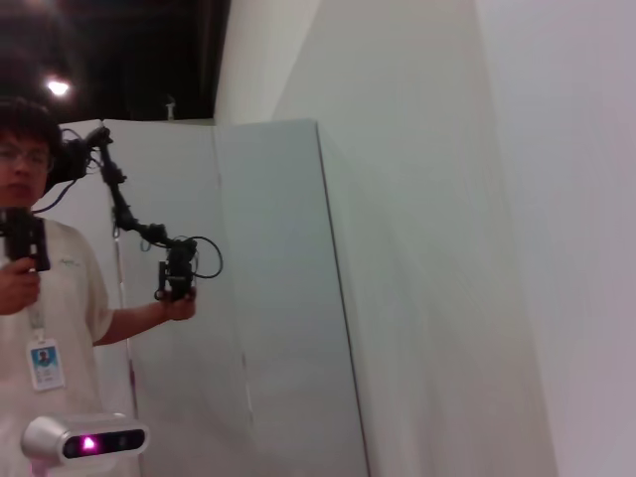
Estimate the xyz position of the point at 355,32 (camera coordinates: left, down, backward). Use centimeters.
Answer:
(-8.3, -56.5, -163.9)

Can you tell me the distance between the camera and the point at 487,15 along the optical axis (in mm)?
920

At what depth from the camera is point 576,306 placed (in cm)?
75.0

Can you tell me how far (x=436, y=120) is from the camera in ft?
3.966

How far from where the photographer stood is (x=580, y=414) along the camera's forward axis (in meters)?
0.766

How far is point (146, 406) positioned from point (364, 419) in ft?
2.212

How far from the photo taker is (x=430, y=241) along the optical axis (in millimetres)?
1291

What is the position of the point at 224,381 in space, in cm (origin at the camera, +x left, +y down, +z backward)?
(32.1, 44.9, -192.7)

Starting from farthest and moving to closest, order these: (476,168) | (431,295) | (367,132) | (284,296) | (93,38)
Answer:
1. (93,38)
2. (284,296)
3. (367,132)
4. (431,295)
5. (476,168)

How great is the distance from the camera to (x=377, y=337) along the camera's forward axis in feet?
5.540

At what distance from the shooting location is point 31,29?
5.478m

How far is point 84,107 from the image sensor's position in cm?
581.9

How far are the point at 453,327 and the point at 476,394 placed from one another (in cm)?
13.8

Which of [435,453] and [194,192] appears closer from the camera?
[435,453]

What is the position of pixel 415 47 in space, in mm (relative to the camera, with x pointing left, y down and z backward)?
(-192, -407, -1273)

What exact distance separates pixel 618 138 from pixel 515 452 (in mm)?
584

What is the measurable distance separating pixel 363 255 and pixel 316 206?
0.415m

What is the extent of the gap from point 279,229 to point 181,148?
45.7 cm

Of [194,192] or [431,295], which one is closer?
[431,295]

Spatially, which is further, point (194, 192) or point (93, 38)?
point (93, 38)

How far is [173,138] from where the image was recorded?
7.027 ft

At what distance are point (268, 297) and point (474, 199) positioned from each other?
1.067 metres

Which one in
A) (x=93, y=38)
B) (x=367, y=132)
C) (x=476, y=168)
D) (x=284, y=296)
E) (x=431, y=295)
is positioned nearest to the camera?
(x=476, y=168)
